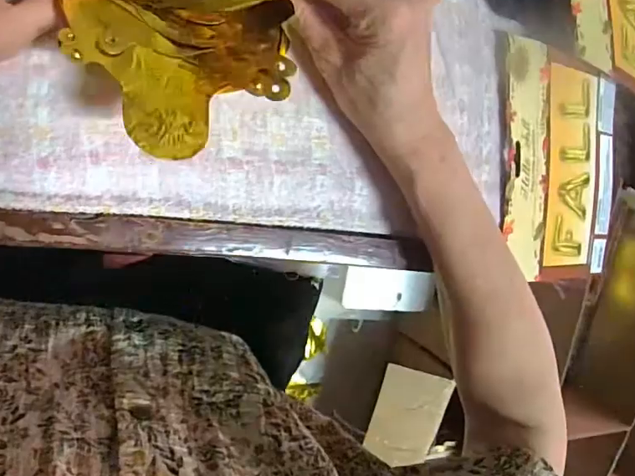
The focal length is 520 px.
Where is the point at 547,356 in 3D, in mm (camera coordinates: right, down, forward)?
(167, 73, 330)

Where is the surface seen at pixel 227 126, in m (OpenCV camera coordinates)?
(-0.052, -0.068, 0.307)

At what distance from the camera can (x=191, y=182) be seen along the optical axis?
30.0 centimetres

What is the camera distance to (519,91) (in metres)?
0.39

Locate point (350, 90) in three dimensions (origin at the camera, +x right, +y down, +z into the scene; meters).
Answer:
(0.024, -0.085, 0.297)

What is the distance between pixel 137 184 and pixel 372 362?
89.9 centimetres

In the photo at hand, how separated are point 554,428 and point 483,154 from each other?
20.3 cm

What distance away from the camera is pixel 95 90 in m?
0.27

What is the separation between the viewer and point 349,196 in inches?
13.70

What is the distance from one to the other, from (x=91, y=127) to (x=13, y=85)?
0.174 ft

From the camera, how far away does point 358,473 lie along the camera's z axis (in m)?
0.34

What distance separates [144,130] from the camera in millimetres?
224

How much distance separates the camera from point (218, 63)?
0.26m

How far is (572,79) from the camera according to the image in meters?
0.41

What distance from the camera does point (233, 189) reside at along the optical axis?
0.31 m
